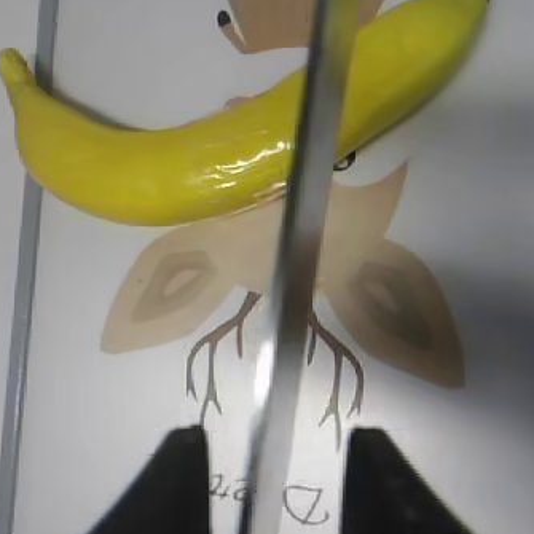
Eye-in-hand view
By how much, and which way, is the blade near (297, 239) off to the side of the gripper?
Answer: 1.1cm to the right
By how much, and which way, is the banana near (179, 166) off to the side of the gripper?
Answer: 3.2cm to the left
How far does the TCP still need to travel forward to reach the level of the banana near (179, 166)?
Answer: 16.9cm
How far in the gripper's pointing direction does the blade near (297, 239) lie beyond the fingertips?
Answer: 18.3cm
